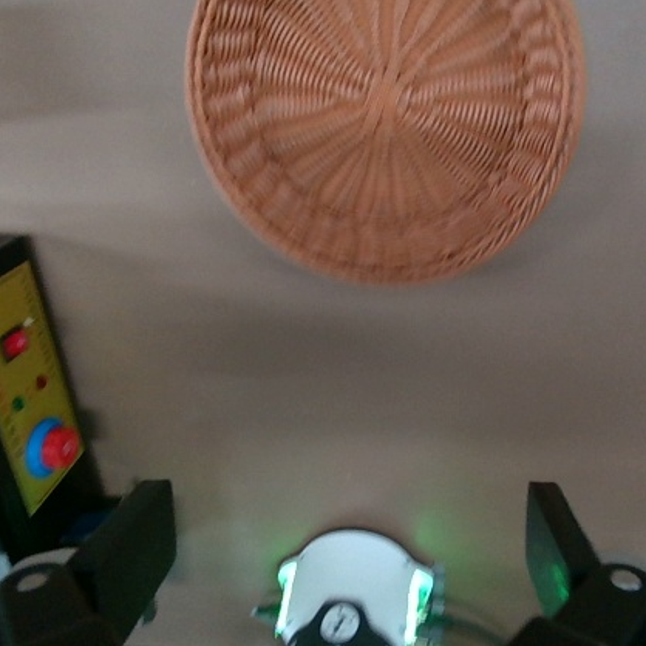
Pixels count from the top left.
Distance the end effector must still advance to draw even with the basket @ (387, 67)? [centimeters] 34.3 centimeters.
